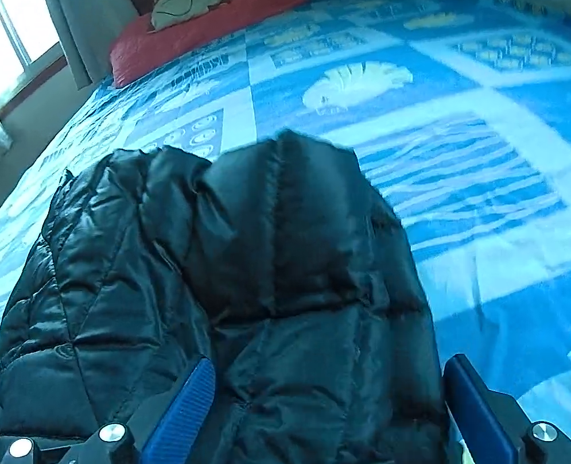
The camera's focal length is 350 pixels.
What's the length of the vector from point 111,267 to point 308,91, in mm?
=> roughly 353 mm
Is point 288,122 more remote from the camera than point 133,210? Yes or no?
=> yes
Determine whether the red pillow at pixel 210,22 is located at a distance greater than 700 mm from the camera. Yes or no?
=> yes
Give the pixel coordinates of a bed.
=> 530,89
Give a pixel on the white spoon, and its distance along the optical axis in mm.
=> I can't find the white spoon in this picture.
